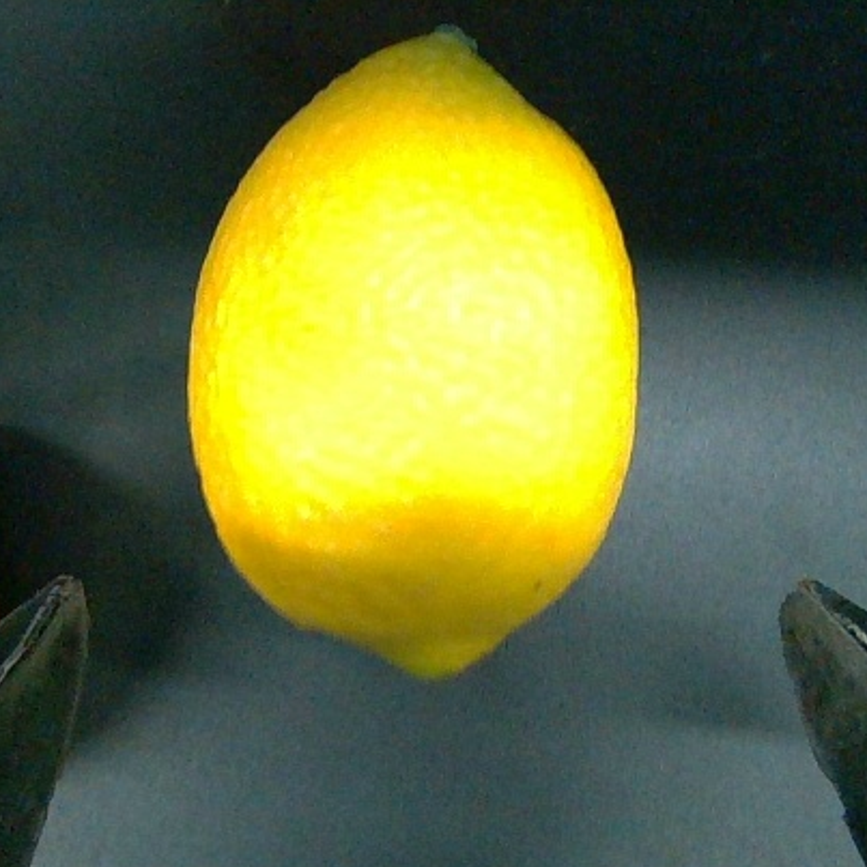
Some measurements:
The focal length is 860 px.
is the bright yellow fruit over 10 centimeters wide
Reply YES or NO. NO
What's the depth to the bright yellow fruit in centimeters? 9.5 centimeters
